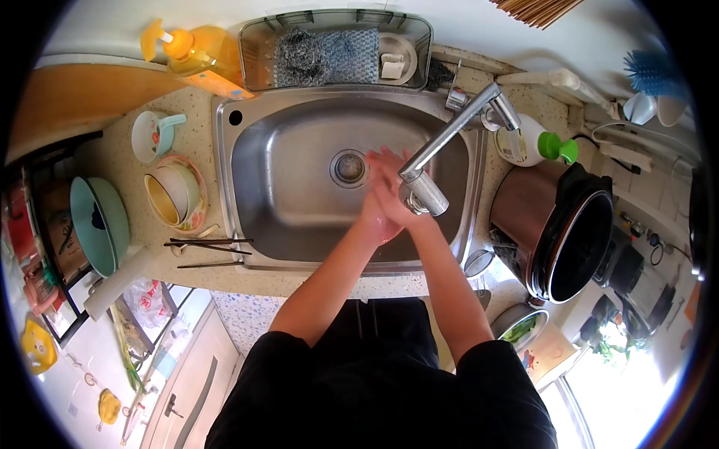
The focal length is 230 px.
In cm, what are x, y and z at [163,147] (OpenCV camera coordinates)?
(-43.0, -16.3, 37.5)

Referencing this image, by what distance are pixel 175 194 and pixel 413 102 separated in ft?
1.540

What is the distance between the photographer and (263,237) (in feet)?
1.657

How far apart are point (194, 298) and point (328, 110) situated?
1.610 m

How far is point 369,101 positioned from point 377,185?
0.848 ft

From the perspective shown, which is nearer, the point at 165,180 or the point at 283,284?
the point at 165,180

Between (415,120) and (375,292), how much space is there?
44.1 centimetres

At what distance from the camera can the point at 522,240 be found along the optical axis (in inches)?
14.84

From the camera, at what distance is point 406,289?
21.19 inches

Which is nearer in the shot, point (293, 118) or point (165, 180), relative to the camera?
point (165, 180)

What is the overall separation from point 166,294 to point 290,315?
0.946m

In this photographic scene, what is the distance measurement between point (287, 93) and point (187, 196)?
27.4 centimetres

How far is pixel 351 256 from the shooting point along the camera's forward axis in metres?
0.386

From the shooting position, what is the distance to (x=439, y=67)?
1.096 ft

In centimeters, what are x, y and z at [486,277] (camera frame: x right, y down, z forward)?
(36.1, 15.9, 53.9)

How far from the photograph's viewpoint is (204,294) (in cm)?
146.9

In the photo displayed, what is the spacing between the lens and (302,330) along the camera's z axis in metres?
0.331

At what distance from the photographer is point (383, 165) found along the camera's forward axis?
1.289 feet

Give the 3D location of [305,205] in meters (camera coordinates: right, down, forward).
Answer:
(-0.137, -0.041, 0.656)

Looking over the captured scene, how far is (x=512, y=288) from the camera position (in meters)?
0.563
